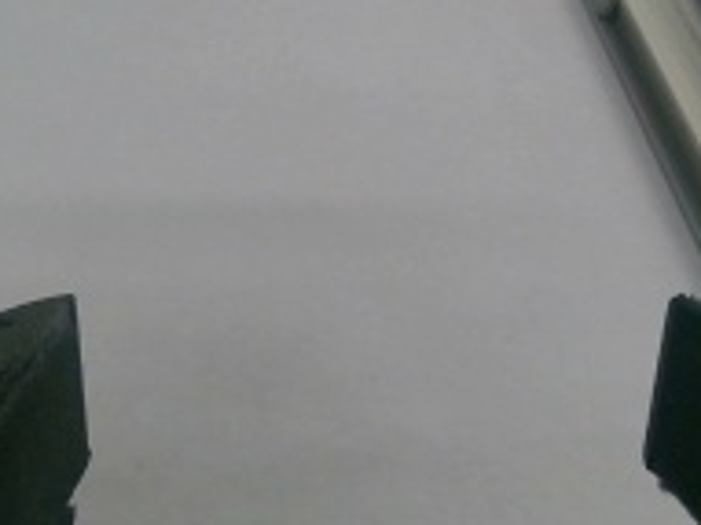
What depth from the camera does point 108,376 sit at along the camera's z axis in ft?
0.482

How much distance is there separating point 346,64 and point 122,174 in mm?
67

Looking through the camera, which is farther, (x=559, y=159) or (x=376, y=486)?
(x=559, y=159)

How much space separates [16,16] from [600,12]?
0.158 meters

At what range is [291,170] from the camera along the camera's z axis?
0.185m

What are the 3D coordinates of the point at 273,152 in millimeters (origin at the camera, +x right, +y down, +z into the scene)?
(-18, -25, 188)

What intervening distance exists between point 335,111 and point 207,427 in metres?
0.089

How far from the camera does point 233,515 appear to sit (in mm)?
135

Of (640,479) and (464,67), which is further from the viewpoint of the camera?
(464,67)

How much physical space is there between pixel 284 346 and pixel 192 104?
0.229ft

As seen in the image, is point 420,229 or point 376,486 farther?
point 420,229

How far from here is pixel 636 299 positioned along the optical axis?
0.586 ft

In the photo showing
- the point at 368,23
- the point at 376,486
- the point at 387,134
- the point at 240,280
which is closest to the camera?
the point at 376,486

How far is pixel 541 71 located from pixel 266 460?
133mm

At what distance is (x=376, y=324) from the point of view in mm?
164

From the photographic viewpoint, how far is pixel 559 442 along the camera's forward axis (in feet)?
0.506

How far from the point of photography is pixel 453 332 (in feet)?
0.543

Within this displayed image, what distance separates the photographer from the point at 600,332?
0.563 ft

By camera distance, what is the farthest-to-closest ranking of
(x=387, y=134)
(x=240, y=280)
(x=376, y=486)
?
(x=387, y=134) → (x=240, y=280) → (x=376, y=486)

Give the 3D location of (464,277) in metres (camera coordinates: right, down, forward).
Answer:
(0.024, 0.003, 0.175)

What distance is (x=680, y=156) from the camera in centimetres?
20.0

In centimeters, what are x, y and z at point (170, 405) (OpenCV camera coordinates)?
(-3.4, 2.7, 14.5)

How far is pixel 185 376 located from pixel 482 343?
0.061m
